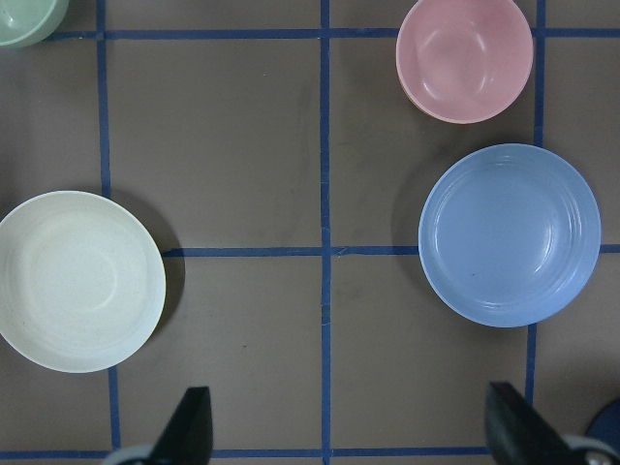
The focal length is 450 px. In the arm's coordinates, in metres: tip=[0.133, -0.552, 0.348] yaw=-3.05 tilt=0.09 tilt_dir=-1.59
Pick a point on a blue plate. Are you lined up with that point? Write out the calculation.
Blue plate: pixel (511, 220)
Where the gripper would land: (320, 277)
Gap right in the image ≈ 0.215 m
Gap up in the image ≈ 0.061 m
Image right, in the arm's axes = (cos(yaw), sin(yaw)) = (cos(-3.05), sin(-3.05)) = (-0.996, -0.091)
Image up, in the arm's axes = (-sin(yaw), cos(yaw)) = (0.091, -0.996)
Move = gap right × image right + gap up × image up = 0.215 × (-0.996, -0.091) + 0.061 × (0.091, -0.996) = (-0.209, -0.080) m
Target = tip + move = (0.133, -0.552) + (-0.209, -0.080) = (-0.076, -0.632) m
Distance to move = √((-0.209)² + (-0.080)²) = 0.224 m
Lined up (within 0.02 m)? 0.224 ≥ 0.02, so no
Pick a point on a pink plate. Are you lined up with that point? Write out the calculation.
Pink plate: pixel (463, 50)
Where the gripper would land: (320, 277)
Gap right in the image ≈ 0.159 m
Gap up in the image ≈ 0.245 m
Image right, in the arm's axes = (cos(yaw), sin(yaw)) = (cos(-3.05), sin(-3.05)) = (-0.996, -0.091)
Image up, in the arm's axes = (-sin(yaw), cos(yaw)) = (0.091, -0.996)
Move = gap right × image right + gap up × image up = 0.159 × (-0.996, -0.091) + 0.245 × (0.091, -0.996) = (-0.136, -0.258) m
Target = tip + move = (0.133, -0.552) + (-0.136, -0.258) = (-0.003, -0.810) m
Distance to move = √((-0.136)² + (-0.258)²) = 0.292 m
Lined up (within 0.02 m)? 0.292 ≥ 0.02, so no
